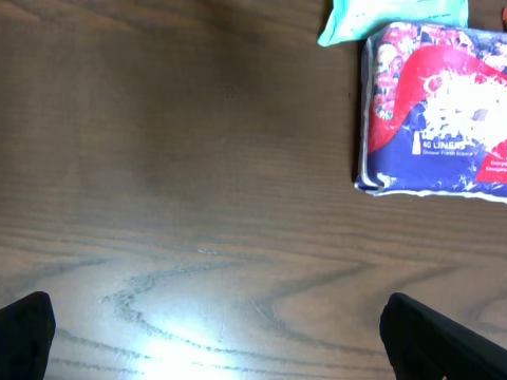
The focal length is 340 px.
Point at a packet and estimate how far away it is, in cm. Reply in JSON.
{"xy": [454, 78], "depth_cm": 24.0}
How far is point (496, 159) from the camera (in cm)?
24.4
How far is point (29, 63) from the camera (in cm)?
26.2
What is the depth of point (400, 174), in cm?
24.2
